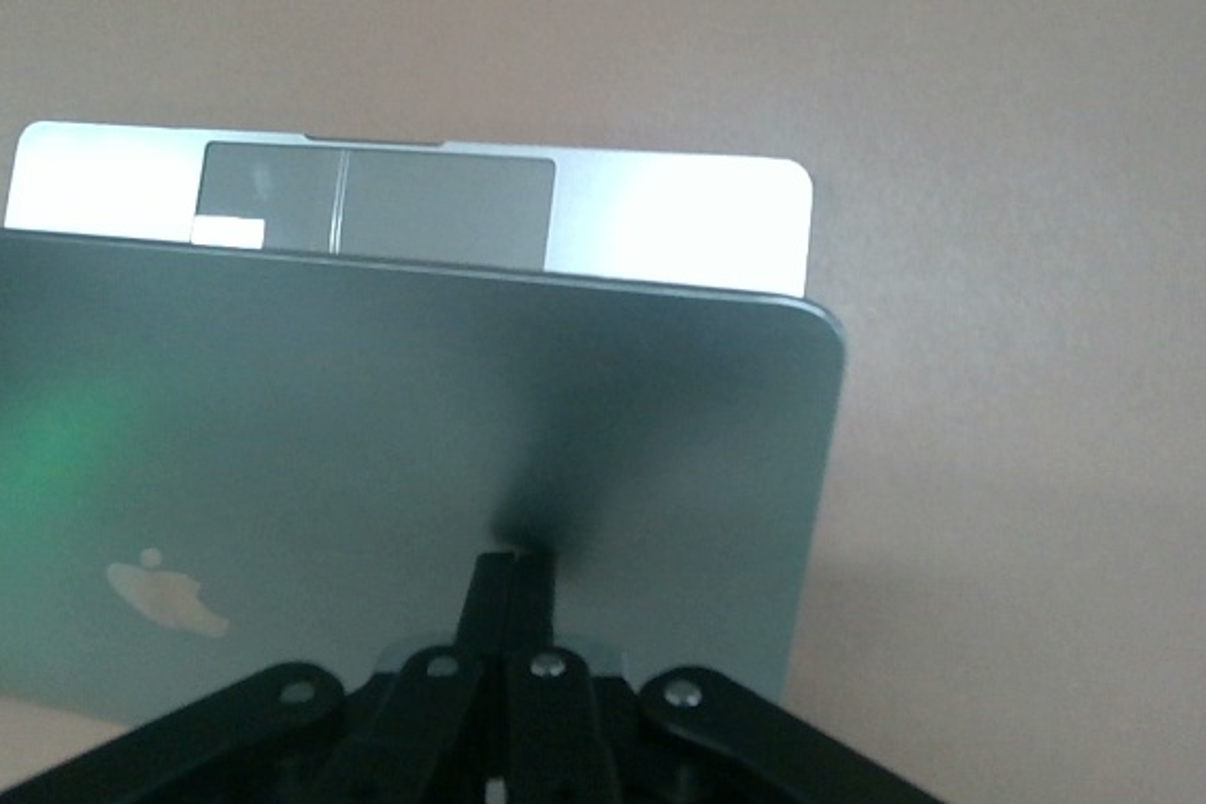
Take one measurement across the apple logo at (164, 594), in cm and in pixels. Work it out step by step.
Physical span ≈ 2.9 cm
Opposite edges: (122, 561), (219, 637)
Span in the image = √((219 − 122)² + (637 − 561)²) = 123 px
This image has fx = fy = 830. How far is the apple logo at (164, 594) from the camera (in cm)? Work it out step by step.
Depth = focal length × physical span ÷ span in the image = 830 × 2.9 ÷ 123 = 19.6 cm
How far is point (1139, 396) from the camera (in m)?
0.240
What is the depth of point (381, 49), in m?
0.305
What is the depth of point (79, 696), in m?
0.225
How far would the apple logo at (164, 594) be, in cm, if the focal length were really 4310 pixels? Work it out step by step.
Depth = focal length × physical span ÷ span in the image = 4310 × 2.9 ÷ 123 = 101.6 cm
